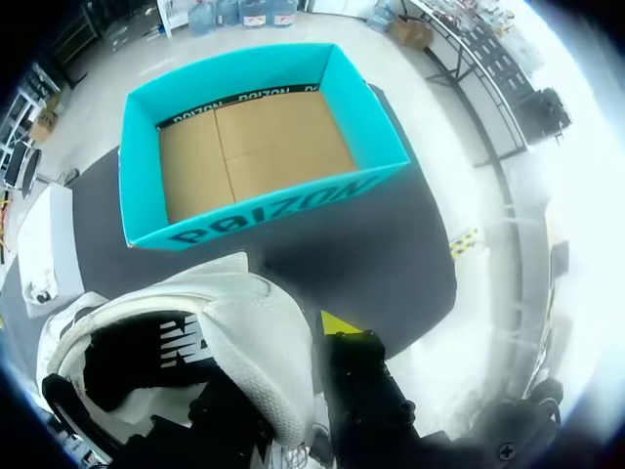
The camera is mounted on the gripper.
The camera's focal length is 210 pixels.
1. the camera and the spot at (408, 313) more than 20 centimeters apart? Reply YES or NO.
YES
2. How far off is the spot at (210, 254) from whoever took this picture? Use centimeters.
35.0 centimeters
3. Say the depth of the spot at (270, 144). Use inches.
14.9 inches
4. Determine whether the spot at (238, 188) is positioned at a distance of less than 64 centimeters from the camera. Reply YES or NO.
YES
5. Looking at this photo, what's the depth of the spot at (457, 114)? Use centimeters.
159.5 centimeters
